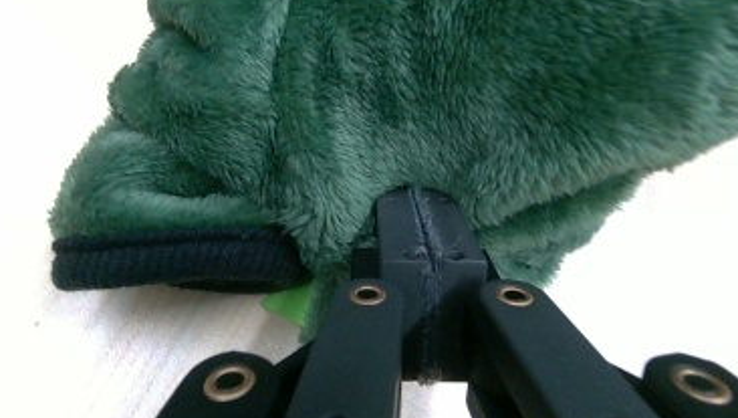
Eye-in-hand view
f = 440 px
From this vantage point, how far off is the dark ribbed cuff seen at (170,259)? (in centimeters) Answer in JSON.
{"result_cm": 9.2}
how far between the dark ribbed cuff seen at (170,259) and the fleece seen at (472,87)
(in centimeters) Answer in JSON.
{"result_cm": 7.2}
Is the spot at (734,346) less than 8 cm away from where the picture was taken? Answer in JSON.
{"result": false}
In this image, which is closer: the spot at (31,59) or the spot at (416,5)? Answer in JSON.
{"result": "spot at (416,5)"}
